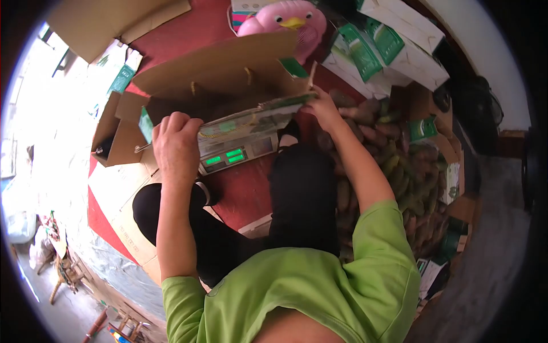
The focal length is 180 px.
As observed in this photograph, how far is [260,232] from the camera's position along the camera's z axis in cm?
55.5

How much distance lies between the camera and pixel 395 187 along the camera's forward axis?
62.2 centimetres

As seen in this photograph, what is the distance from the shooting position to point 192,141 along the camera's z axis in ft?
0.76

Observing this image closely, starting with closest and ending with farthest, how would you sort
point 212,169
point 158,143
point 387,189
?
1. point 158,143
2. point 387,189
3. point 212,169

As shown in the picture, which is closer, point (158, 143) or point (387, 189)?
point (158, 143)

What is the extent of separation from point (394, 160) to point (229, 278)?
0.81m

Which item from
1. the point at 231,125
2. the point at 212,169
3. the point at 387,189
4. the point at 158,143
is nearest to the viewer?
the point at 158,143

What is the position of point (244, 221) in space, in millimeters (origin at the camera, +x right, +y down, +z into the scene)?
(-109, 222, 735)

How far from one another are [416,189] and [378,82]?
51.5cm

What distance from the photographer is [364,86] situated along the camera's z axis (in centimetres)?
68.5

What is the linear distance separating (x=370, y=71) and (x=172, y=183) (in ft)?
2.42

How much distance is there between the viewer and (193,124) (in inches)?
9.26

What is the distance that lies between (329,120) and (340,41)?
0.54 metres

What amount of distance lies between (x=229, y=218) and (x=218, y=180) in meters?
0.17

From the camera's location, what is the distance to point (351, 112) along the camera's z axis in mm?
682

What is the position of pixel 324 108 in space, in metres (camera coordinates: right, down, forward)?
(0.123, -0.139, 0.360)

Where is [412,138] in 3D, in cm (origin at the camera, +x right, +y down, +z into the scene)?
(76.3, -17.2, 68.6)

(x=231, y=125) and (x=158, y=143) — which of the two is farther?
(x=231, y=125)

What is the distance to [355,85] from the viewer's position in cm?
70.1

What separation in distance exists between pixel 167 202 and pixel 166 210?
0.02 meters

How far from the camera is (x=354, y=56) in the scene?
548 mm

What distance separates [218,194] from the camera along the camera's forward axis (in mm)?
710
